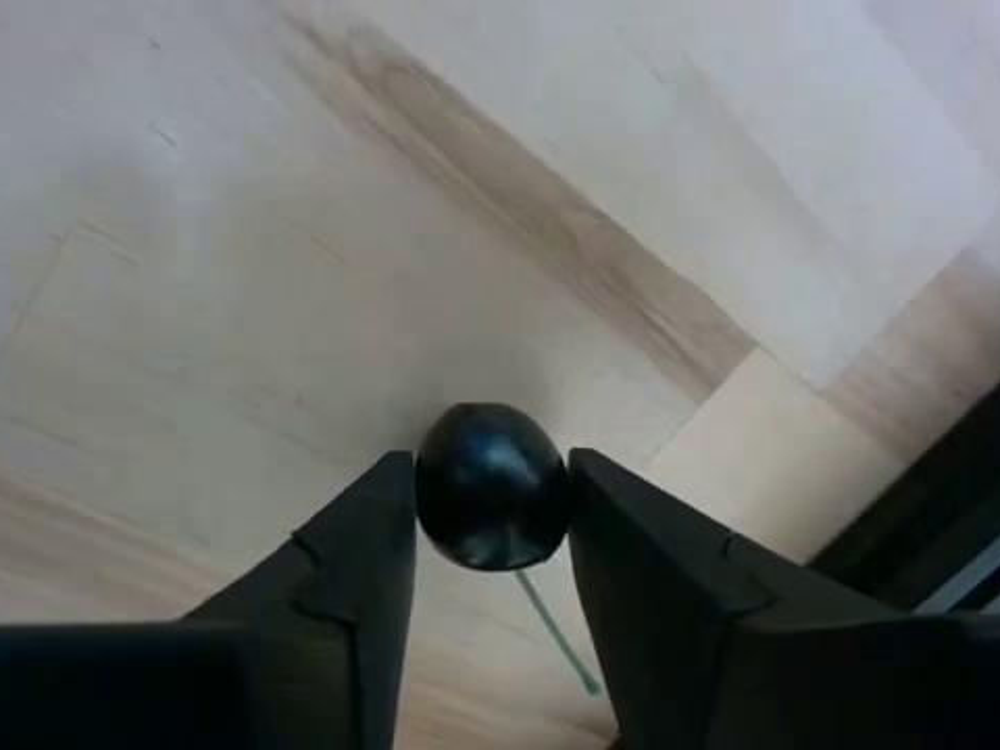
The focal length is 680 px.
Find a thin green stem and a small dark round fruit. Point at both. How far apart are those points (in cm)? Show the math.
Thin green stem: at (559, 628), depth: about 13.9 cm
Small dark round fruit: at (490, 484), depth: about 10.0 cm
Difference across the image: about 4.0 cm
Depth difference = 13.9 - 10.0 = 3.9 cm
Total distance = sqrt(difference across the image^2 + depth difference^2) = sqrt(4.0^2 + 3.9^2) = 5.6 cm
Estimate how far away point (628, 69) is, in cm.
9.5
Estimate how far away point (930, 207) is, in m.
0.11
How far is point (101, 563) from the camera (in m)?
0.12
